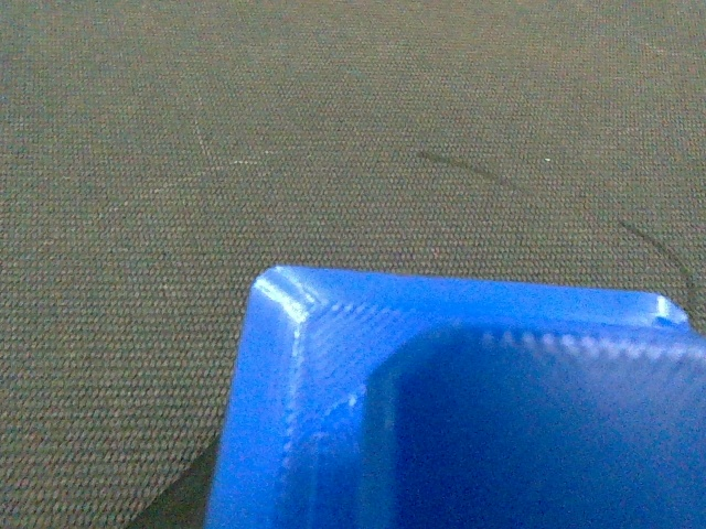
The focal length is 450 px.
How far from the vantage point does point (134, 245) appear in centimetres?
13.9

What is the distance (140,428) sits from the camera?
0.359 feet

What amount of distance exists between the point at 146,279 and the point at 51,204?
0.152 feet

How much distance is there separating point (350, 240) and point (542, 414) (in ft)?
0.337

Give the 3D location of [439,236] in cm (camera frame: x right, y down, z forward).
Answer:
(2.4, -1.3, 14.4)

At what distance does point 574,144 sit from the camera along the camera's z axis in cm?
17.0

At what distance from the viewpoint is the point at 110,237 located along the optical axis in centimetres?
14.0

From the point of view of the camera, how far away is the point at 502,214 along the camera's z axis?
0.151 metres

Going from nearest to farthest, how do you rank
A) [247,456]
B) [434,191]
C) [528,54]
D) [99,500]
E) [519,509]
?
[519,509] < [247,456] < [99,500] < [434,191] < [528,54]

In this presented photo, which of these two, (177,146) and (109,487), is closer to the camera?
(109,487)

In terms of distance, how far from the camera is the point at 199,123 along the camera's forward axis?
16.7cm

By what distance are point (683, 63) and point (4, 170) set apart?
278mm

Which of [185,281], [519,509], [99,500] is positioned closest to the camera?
[519,509]

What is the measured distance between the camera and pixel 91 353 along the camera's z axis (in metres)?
0.120

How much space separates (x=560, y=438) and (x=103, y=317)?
12.4cm

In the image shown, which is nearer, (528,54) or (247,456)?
(247,456)

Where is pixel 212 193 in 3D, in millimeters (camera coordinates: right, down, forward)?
(-51, -28, 150)

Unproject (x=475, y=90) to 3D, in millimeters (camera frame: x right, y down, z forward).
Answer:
(47, -77, 185)

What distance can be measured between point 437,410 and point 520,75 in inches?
7.44

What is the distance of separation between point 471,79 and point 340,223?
9.5 centimetres

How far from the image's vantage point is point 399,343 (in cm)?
7.8

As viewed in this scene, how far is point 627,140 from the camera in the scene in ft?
0.569
